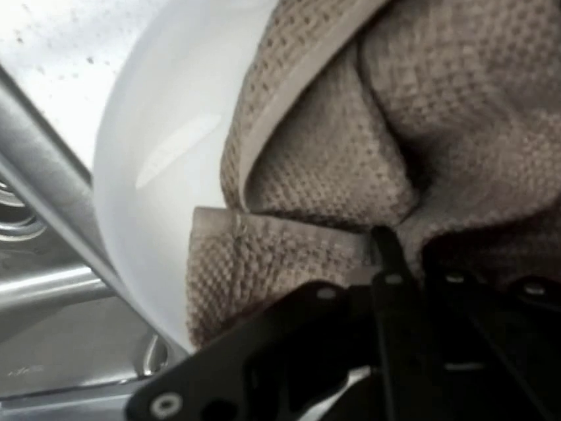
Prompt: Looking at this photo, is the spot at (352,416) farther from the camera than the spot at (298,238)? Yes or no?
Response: No.

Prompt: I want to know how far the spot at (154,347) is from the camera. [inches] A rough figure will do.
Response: From the lens, the spot at (154,347) is about 16 inches away.

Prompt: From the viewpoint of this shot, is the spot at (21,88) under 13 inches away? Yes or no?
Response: Yes.

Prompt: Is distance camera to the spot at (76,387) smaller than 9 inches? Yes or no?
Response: No.

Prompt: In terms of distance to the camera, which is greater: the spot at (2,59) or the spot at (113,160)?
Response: Of the spot at (2,59) and the spot at (113,160), the camera is farther from the spot at (2,59).

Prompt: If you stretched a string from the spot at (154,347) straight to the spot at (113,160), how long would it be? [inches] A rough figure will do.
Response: A straight line from the spot at (154,347) to the spot at (113,160) would be 12 inches long.

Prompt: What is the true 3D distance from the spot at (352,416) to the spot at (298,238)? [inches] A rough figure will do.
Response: Between the spot at (352,416) and the spot at (298,238), the distance is 3 inches.

